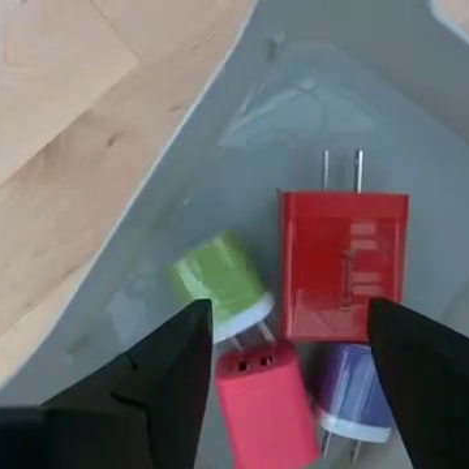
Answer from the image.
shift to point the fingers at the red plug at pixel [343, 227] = 0.024 m right / 0.007 m up
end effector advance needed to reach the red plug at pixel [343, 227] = 0.050 m
